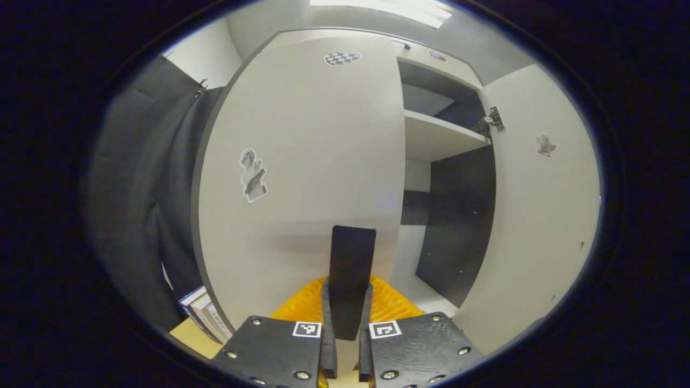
Operator: Work out how far pixel (x=223, y=97) is from the camera's viewpoint. (Unit: inches)
Robot: Somewhere near 5.7 inches.
Operator: Work out how far pixel (x=264, y=297) is from the camera's viewpoint. (Unit: inches)
Robot: Somewhere near 5.9 inches.
Operator: Work out how far pixel (x=222, y=299) is from the camera's viewpoint. (Unit: inches)
Robot: Somewhere near 5.5 inches.
Operator: Work out how far pixel (x=266, y=261) is from the camera's viewpoint. (Unit: inches)
Robot: Somewhere near 6.0 inches.
Operator: Work out how far pixel (x=443, y=132) is from the camera's viewpoint. (Unit: inches)
Robot: Somewhere near 10.6 inches.
